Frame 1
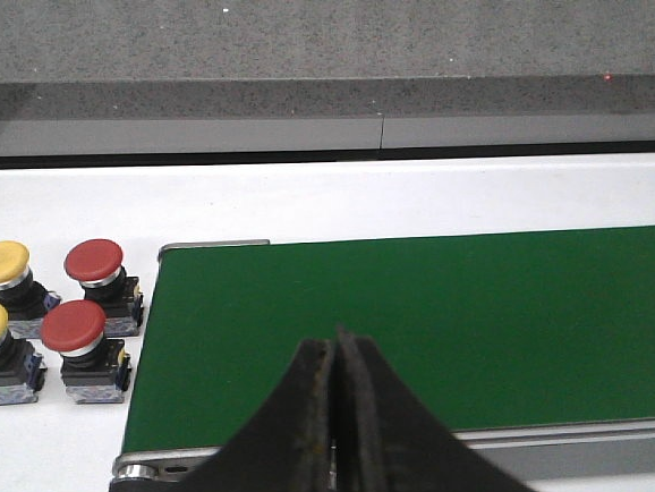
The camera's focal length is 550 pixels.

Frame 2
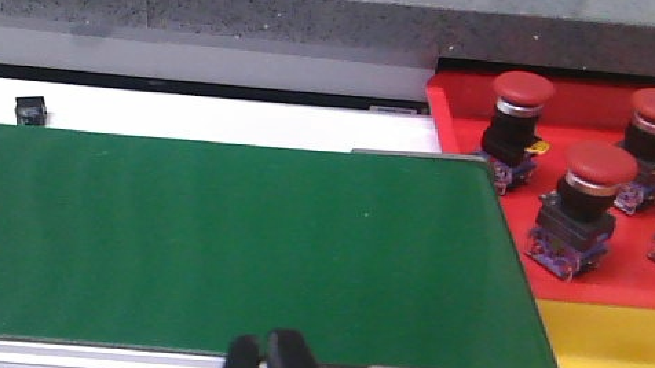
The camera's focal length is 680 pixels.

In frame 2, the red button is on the right.
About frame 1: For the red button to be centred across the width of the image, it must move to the right.
